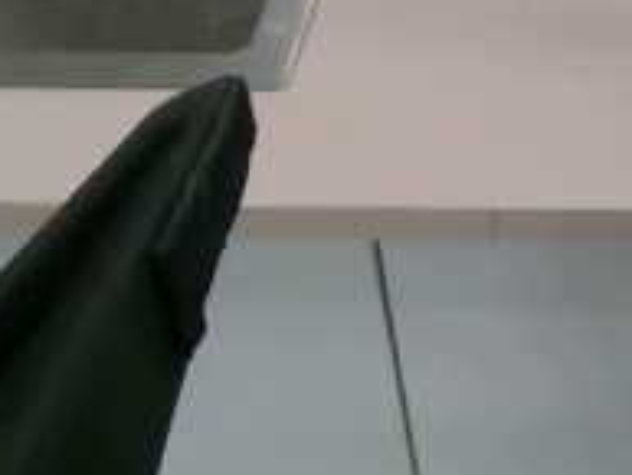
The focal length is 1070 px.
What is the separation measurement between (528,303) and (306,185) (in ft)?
0.353

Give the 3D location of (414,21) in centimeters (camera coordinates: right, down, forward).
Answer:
(4.5, -9.7, 48.5)

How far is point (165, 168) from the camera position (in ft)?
0.379

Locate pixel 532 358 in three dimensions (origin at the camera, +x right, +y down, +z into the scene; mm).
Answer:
(96, 55, 472)

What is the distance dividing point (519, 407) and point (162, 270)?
0.414 m

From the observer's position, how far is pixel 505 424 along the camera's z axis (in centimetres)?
51.1

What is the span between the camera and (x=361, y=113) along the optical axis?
443 millimetres

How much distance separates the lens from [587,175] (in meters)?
0.396

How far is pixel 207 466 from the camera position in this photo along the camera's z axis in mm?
573

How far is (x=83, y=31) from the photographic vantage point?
2.716 feet

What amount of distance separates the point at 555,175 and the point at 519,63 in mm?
74

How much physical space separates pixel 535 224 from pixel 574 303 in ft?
0.221

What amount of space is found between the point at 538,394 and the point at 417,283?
0.091 meters

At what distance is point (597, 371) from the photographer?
18.61 inches

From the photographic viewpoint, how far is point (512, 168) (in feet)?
1.328

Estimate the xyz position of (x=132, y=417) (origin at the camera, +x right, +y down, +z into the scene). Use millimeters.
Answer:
(-15, 16, 104)

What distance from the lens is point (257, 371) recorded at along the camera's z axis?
51.0 centimetres
